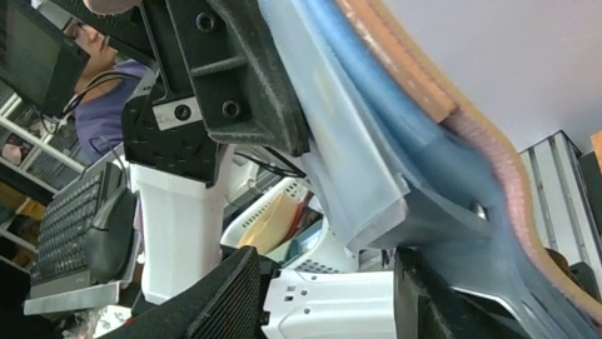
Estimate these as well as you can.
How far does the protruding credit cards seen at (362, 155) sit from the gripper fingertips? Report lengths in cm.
About 5.0 centimeters
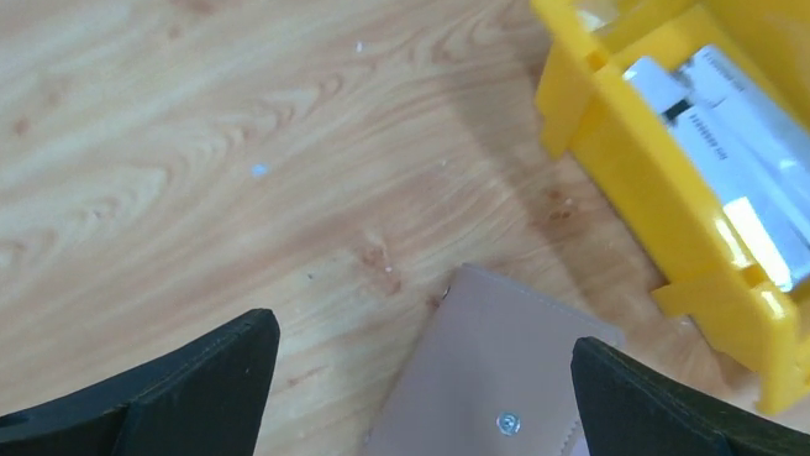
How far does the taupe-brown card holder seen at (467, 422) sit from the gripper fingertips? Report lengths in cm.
About 7.7 centimeters
